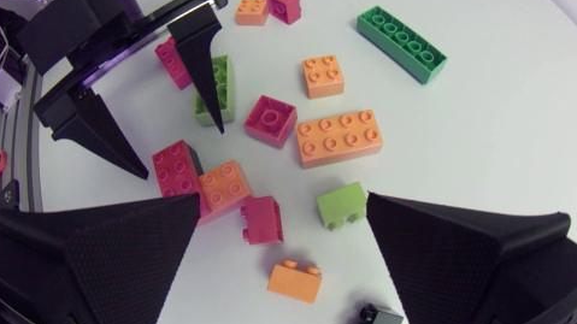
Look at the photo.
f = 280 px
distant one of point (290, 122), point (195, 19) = Point (290, 122).
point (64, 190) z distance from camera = 0.237 m.
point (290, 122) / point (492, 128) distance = 0.192 m.
